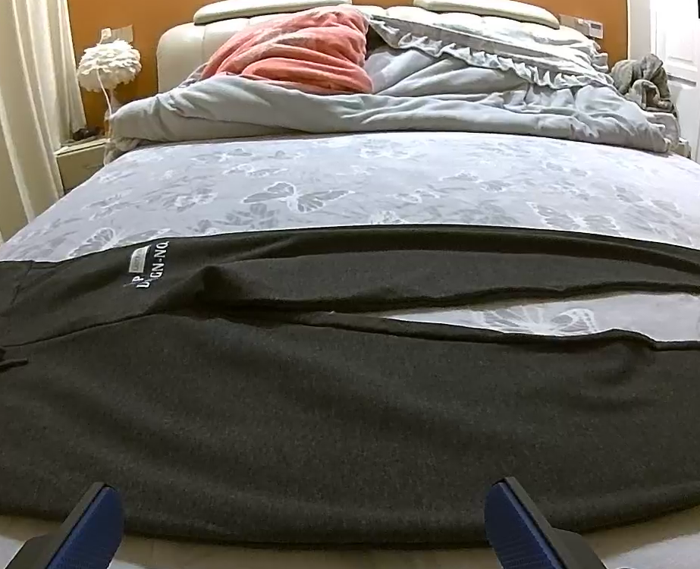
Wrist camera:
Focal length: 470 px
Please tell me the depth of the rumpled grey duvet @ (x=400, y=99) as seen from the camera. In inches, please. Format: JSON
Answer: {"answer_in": 47.2}
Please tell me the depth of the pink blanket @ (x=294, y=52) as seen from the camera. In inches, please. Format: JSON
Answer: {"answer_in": 47.2}
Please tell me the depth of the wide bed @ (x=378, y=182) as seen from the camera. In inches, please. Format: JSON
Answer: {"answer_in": 26.9}
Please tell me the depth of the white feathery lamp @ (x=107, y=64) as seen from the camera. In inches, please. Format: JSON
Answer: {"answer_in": 65.7}
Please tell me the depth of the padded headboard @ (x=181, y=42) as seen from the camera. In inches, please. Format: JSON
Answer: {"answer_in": 63.2}
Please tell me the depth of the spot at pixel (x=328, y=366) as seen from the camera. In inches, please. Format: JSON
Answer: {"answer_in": 11.1}
